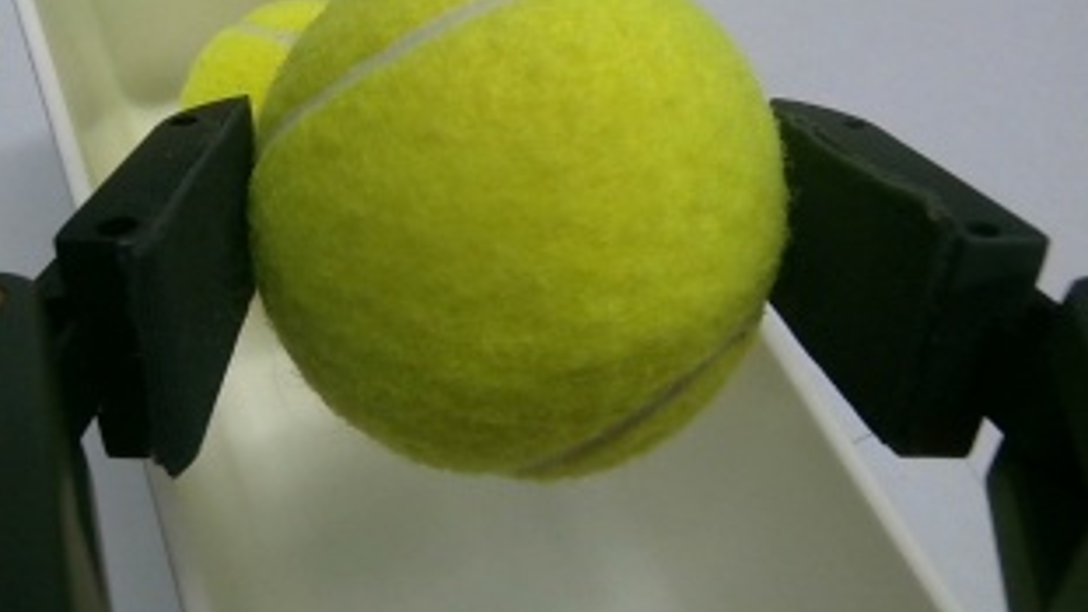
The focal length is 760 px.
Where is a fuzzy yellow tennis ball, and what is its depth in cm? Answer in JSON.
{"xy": [523, 197], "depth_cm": 7.8}
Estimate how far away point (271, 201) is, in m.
0.093
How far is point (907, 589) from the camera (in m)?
0.109
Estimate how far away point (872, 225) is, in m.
0.086
